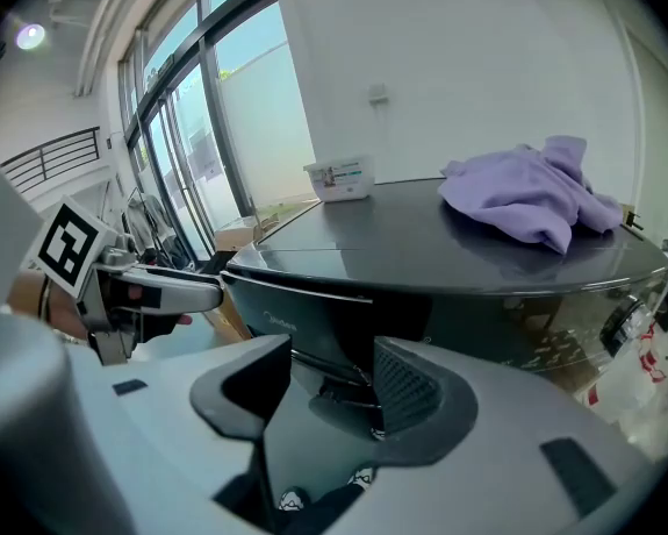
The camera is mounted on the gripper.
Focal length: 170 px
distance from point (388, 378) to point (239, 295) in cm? 18.5
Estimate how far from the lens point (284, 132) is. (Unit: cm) 102.0
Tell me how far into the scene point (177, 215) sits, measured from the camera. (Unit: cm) 198.3
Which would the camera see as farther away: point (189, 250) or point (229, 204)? point (189, 250)
